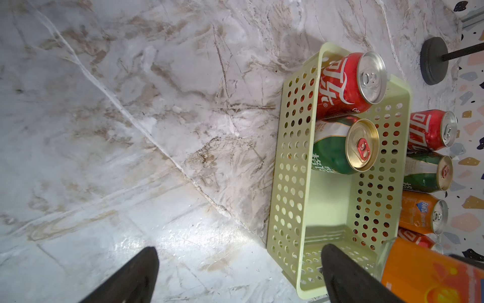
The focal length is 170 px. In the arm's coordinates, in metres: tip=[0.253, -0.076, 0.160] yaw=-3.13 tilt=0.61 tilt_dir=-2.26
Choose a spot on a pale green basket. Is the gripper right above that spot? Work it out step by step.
Pale green basket: at (325, 206)
Going straight down, the gripper lands at: (194, 196)
Gap right in the image ≈ 0.243 m
Gap up in the image ≈ -0.041 m
Image right, in the arm's axes = (cos(yaw), sin(yaw)) = (cos(-3.13), sin(-3.13)) = (-1.000, -0.012)
Image up, in the arm's axes = (-sin(yaw), cos(yaw)) = (0.012, -1.000)
Move = gap right × image right + gap up × image up = 0.243 × (-1.000, -0.012) + (-0.041) × (0.012, -1.000) = (-0.243, 0.038) m
New position = tip + move = (0.253, -0.076) + (-0.243, 0.038) = (0.010, -0.038) m
Distance to move = √((-0.243)² + 0.038²) = 0.246 m
Lined up (within 0.02 m)? 0.246 ≥ 0.02, so no
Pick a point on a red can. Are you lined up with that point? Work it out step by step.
Red can: at (353, 77)
Going straight down, the gripper lands at: (194, 196)
Gap right in the image ≈ 0.145 m
Gap up in the image ≈ 0.127 m
Image right, in the arm's axes = (cos(yaw), sin(yaw)) = (cos(-3.13), sin(-3.13)) = (-1.000, -0.012)
Image up, in the arm's axes = (-sin(yaw), cos(yaw)) = (0.012, -1.000)
Move = gap right × image right + gap up × image up = 0.145 × (-1.000, -0.012) + 0.127 × (0.012, -1.000) = (-0.143, -0.129) m
New position = tip + move = (0.253, -0.076) + (-0.143, -0.129) = (0.110, -0.205) m
Distance to move = √((-0.143)² + (-0.129)²) = 0.193 m
Lined up (within 0.02 m)? 0.193 ≥ 0.02, so no
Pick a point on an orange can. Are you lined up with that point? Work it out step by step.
Orange can: at (424, 215)
Going straight down, the gripper lands at: (194, 196)
Gap right in the image ≈ 0.336 m
Gap up in the image ≈ -0.038 m
Image right, in the arm's axes = (cos(yaw), sin(yaw)) = (cos(-3.13), sin(-3.13)) = (-1.000, -0.012)
Image up, in the arm's axes = (-sin(yaw), cos(yaw)) = (0.012, -1.000)
Move = gap right × image right + gap up × image up = 0.336 × (-1.000, -0.012) + (-0.038) × (0.012, -1.000) = (-0.336, 0.034) m
New position = tip + move = (0.253, -0.076) + (-0.336, 0.034) = (-0.083, -0.042) m
Distance to move = √((-0.336)² + 0.034²) = 0.338 m
Lined up (within 0.02 m)? 0.338 ≥ 0.02, so no
